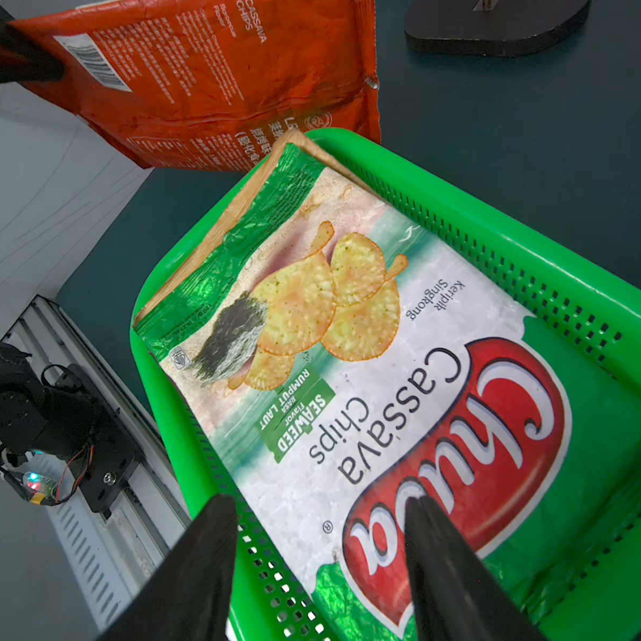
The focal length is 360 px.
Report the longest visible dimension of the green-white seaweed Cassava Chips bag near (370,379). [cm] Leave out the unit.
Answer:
32.4
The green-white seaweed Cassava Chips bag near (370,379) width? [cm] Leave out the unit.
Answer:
18.5
